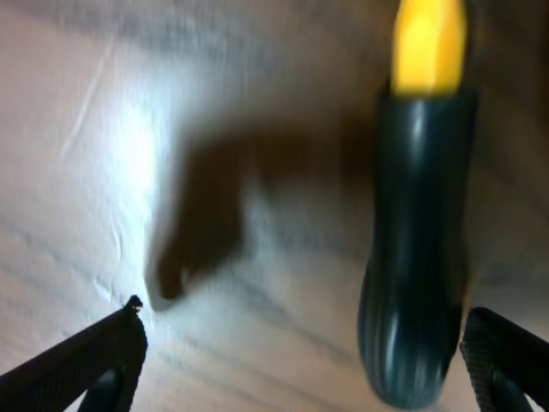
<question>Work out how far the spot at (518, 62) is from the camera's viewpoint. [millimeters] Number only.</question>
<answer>68</answer>
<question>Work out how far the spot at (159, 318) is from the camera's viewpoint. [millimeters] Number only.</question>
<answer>108</answer>
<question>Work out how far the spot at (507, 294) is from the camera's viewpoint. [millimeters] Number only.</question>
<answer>91</answer>
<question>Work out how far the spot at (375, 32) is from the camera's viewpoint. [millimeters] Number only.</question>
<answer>70</answer>
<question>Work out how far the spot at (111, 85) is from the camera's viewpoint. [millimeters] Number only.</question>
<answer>80</answer>
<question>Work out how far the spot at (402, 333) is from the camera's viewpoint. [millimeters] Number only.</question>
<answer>83</answer>
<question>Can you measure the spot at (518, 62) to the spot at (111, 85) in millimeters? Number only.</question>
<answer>83</answer>
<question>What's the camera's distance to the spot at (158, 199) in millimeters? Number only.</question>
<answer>91</answer>
